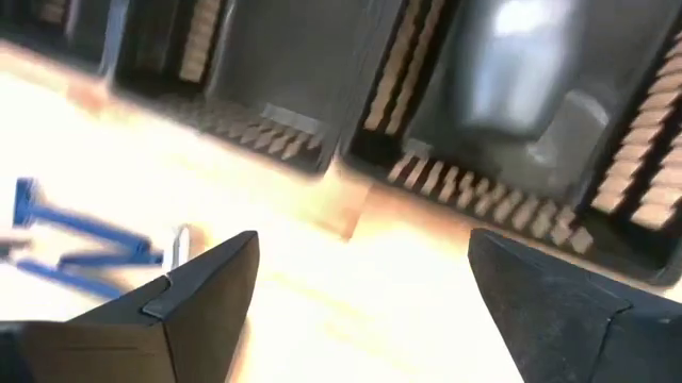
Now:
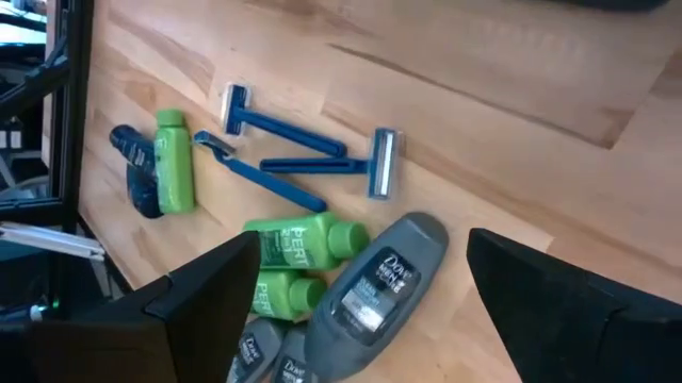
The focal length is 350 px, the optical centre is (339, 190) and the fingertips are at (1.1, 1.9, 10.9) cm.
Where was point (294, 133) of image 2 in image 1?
[92, 226]
